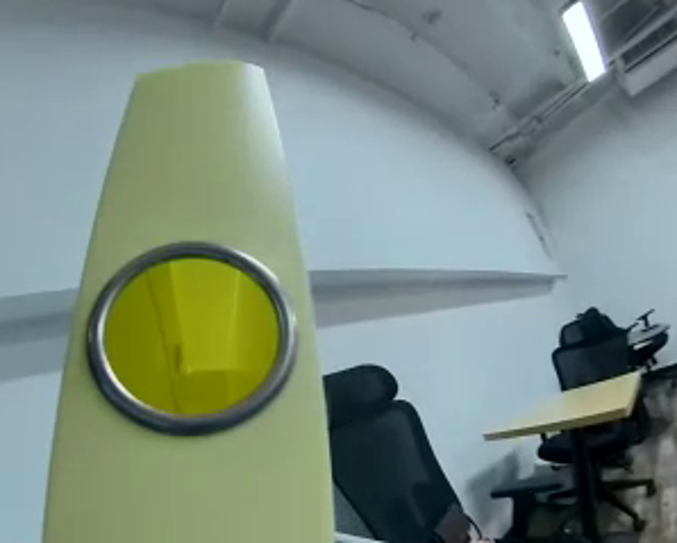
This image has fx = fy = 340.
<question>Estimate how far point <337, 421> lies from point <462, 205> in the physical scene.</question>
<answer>188.7 centimeters</answer>
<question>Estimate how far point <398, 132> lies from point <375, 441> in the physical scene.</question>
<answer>197.8 centimeters</answer>
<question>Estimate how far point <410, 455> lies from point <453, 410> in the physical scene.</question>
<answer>59.6 centimeters</answer>
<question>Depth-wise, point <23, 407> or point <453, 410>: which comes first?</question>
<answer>point <23, 407></answer>
